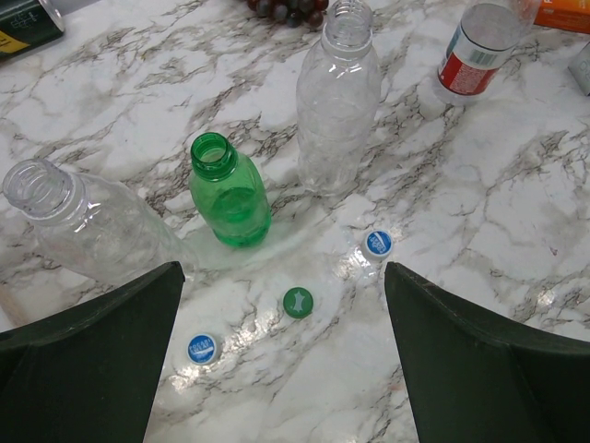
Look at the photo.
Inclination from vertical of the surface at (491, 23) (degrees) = 76
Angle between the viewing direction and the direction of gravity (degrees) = 20
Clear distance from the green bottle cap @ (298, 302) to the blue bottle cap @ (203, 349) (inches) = 2.8
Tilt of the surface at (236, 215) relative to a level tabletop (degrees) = 80
